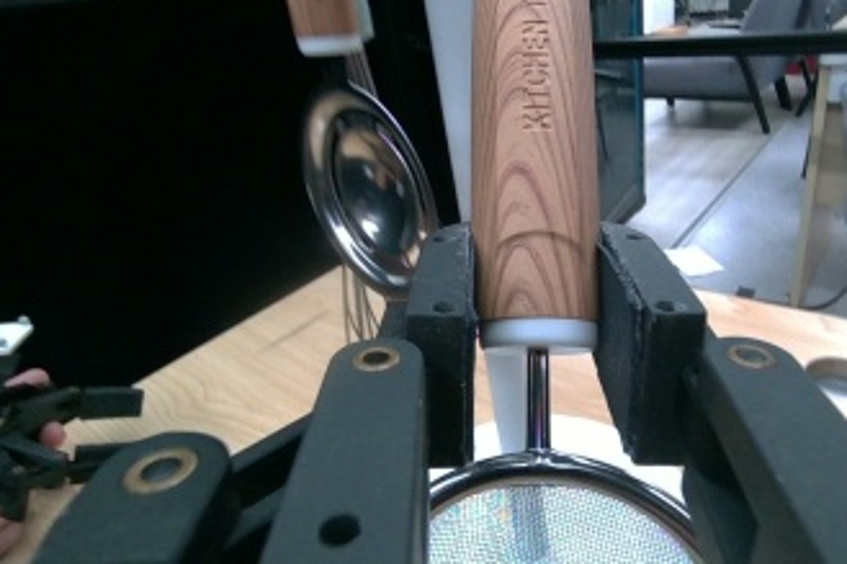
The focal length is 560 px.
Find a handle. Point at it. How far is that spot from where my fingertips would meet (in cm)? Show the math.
Where the fingertips would meet: at (544, 287), depth ≈ 11.2 cm
Handle: at (534, 127), depth ≈ 10.1 cm
Ahead = object depth - fingertip depth = 10.1 - 11.2 = -1.1 cm
Right of the fingertips ≈ -0.3 cm
Down from the fingertips ≈ -3.0 cm
Straight-line distance = √(ahead² + right² + down²) = √((-1.1)² + (-0.3)² + (-3.0)²) = 3.2 cm
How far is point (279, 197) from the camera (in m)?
1.321
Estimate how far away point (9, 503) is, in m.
0.323
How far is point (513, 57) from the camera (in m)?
0.106
